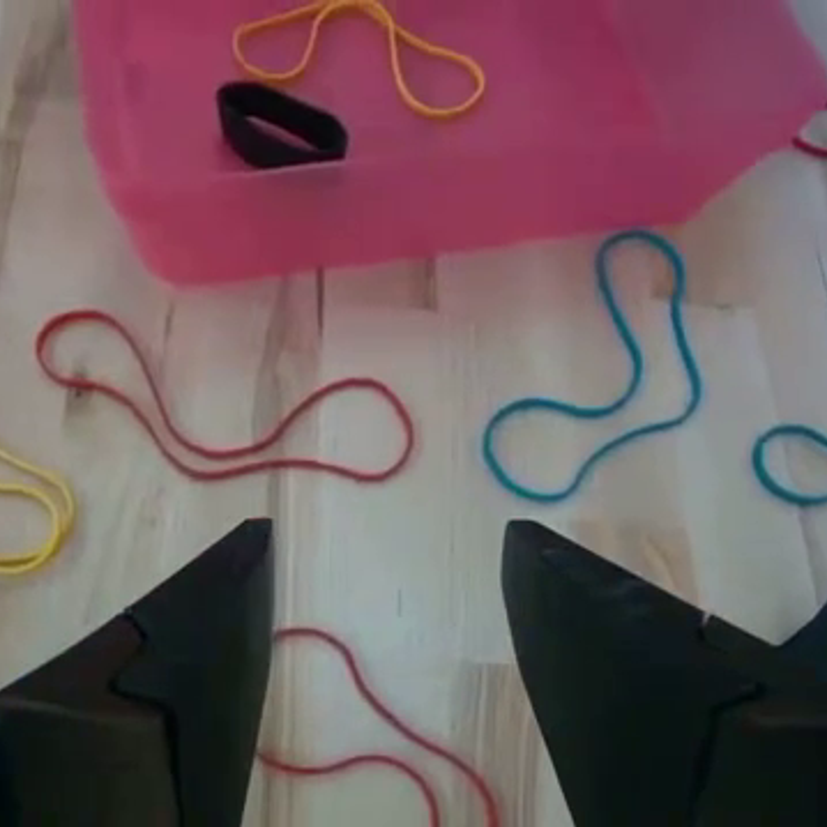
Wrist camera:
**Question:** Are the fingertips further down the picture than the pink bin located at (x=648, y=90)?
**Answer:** yes

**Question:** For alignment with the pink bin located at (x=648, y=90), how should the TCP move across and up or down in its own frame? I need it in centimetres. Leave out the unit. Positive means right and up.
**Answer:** [13.5, 8.2]

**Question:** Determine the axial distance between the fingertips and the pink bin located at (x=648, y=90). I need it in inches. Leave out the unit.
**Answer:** 10.6

